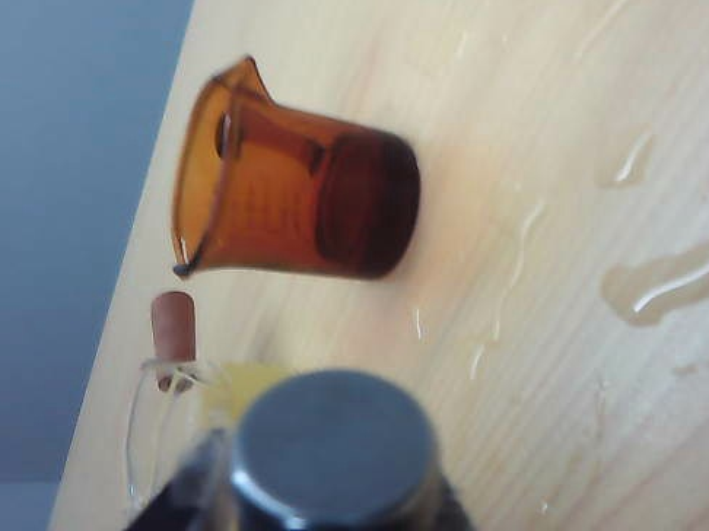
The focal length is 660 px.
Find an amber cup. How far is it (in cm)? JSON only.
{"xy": [282, 188], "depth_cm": 18.1}
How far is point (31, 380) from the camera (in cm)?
206.1
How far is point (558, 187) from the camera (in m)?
0.150
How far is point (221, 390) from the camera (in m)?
0.246
